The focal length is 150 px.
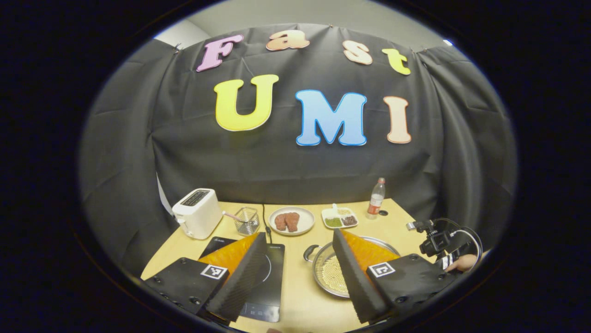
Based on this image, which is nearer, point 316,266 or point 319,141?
point 316,266

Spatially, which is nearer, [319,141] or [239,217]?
[239,217]

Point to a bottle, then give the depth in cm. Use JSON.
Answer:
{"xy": [376, 199], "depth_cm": 61.2}

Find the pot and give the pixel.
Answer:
[330, 275]

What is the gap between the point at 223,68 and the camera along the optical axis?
555mm

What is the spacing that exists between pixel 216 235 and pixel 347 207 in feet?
2.25

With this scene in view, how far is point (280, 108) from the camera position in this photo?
65.3 cm

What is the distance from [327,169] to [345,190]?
0.18m

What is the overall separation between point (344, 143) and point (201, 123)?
77.6 cm

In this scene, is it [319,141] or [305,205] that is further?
[305,205]

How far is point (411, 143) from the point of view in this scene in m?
0.71

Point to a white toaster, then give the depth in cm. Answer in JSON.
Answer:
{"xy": [197, 212], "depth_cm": 47.1}

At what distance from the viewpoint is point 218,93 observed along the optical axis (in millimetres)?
600

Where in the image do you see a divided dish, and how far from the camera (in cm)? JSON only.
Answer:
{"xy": [340, 217], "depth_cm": 67.0}

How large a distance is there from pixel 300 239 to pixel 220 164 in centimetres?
59.4

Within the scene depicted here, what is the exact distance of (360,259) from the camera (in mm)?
83

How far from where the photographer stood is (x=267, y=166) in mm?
754

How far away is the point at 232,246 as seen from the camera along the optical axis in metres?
0.11

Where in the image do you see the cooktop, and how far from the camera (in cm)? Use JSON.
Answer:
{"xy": [272, 277], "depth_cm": 32.2}

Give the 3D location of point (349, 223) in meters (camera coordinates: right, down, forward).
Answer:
(0.252, 0.287, 0.613)

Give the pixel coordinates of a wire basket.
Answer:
[246, 221]

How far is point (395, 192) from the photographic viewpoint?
0.82m

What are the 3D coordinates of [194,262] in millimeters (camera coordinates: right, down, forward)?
(-71, 73, 63)
